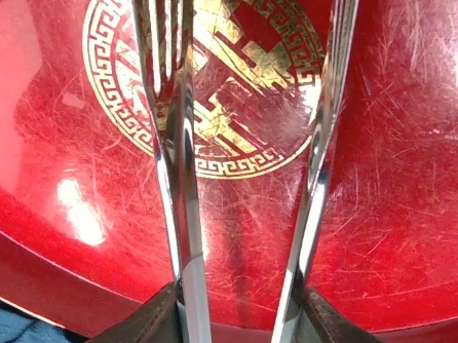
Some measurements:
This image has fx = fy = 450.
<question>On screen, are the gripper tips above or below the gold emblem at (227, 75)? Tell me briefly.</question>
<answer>The gripper tips appear below the gold emblem at (227, 75) in the image.</answer>
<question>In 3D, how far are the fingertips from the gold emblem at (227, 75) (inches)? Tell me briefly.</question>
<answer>The distance separating the gold emblem at (227, 75) from the fingertips is 2.7 in.</answer>
